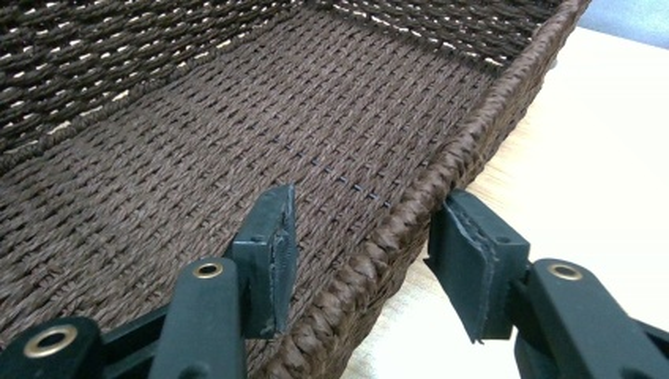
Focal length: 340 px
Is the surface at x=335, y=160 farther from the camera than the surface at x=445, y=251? yes
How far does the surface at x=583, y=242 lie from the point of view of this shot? ~21.4 centimetres
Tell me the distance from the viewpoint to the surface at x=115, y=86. ~26.1 centimetres
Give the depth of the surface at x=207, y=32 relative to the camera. ~29.7 centimetres
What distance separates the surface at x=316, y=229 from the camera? ~20.9 centimetres
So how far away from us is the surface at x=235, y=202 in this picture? ~22.2 centimetres
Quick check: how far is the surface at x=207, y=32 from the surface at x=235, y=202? ~17.0 centimetres
